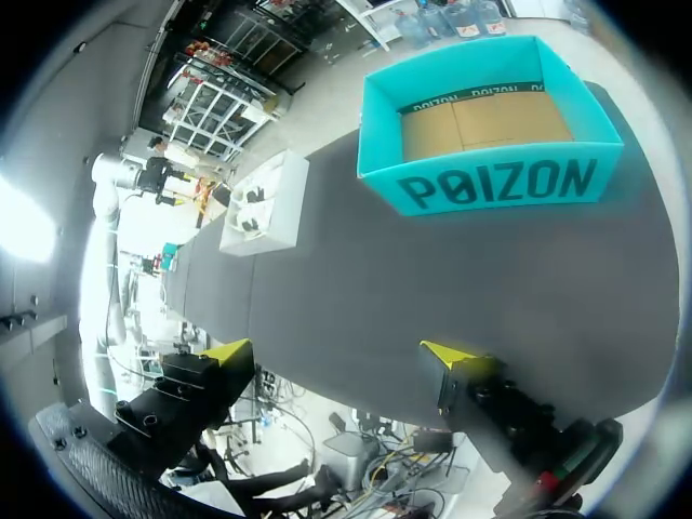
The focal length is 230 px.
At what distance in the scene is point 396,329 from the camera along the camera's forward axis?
15.69 inches

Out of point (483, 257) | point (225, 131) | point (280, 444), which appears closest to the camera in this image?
point (483, 257)

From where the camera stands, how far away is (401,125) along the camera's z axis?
0.467m

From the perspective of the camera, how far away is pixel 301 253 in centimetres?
62.0

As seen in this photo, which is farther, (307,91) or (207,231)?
(307,91)

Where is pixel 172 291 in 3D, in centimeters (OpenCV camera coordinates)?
(-192.2, 35.2, 211.9)

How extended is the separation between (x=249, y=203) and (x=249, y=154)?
3.354 m

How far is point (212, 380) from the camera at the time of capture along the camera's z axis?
70 mm

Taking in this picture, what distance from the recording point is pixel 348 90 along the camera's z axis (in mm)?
2007

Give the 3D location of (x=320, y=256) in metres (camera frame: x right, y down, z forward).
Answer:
(-0.045, -0.010, 0.567)

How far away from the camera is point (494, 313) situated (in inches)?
11.41

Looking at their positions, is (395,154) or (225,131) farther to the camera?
(225,131)

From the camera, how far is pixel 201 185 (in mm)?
4102

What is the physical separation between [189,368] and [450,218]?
414 mm

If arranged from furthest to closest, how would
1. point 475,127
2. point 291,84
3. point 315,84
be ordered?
point 291,84
point 315,84
point 475,127

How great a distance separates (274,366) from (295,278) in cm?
27.5

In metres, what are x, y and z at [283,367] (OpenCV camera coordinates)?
(-0.154, 0.299, 0.583)

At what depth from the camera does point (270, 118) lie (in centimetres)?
286.3

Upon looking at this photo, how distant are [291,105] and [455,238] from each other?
3.558m

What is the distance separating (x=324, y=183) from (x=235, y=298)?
1.909 ft

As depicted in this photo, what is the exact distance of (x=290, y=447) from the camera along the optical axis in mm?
1487

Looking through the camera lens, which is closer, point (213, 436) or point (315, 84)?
point (213, 436)

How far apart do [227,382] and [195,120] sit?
4.695 meters
